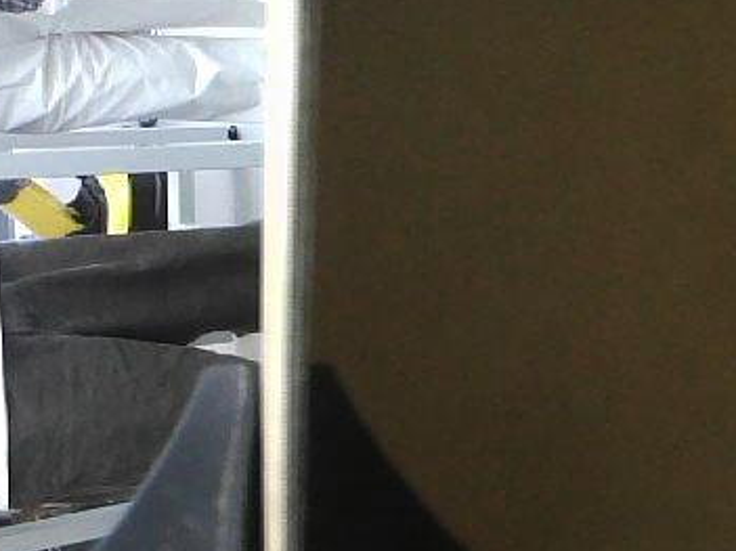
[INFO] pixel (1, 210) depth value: 271.7 cm
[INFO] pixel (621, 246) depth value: 15.5 cm
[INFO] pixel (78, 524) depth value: 159.3 cm
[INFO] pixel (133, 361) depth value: 130.5 cm
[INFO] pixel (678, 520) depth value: 16.9 cm
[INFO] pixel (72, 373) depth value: 125.9 cm
